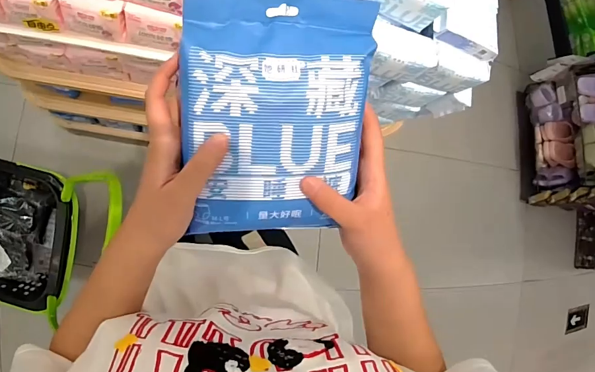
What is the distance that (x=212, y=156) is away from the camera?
0.29m

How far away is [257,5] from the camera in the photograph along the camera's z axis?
0.28 metres

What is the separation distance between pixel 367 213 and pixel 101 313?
0.25m

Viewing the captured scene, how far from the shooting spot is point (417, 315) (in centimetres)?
38.3

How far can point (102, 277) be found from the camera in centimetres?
31.5

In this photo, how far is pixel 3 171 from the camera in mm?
914

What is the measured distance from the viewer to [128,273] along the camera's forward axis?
0.31 meters

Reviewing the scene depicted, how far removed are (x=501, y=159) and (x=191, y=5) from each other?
6.728 feet

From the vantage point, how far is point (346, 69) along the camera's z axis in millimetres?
288

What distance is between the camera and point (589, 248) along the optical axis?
186.5 centimetres

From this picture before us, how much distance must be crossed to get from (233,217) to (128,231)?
0.09m

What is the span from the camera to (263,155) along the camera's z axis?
298 millimetres

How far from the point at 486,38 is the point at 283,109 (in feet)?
1.50

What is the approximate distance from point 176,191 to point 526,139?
212.7 cm

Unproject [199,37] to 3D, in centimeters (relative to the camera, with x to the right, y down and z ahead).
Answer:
(-7.0, -10.4, 26.9)

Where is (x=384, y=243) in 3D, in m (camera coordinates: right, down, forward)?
(0.074, 0.050, 0.341)

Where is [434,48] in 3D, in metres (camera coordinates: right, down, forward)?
(0.213, -0.209, 0.578)

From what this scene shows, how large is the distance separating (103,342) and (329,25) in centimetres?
32.0
